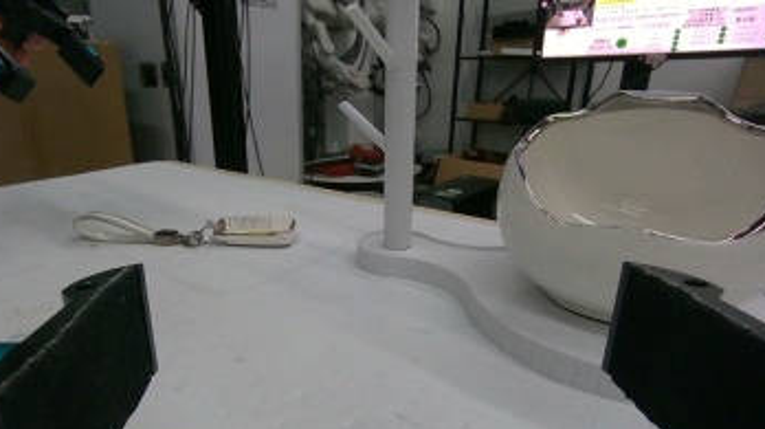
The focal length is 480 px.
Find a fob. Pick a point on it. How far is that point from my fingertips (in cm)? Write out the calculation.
Where the fingertips would meet: pixel (364, 291), depth: about 11.2 cm
Fob: pixel (238, 229), depth: about 38.8 cm
Ahead = object depth - fingertip depth = 38.8 - 11.2 = 27.6 cm
Right of the fingertips: about -8.1 cm
Down from the fingertips: about -3.4 cm
Total distance = sqrt(ahead^2 + right^2 + down^2) = sqrt(27.6^2 + (-8.1)^2 + (-3.4)^2) = 29.0 cm
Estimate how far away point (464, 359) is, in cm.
23.2
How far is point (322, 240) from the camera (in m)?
0.394
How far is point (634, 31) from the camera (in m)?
1.341
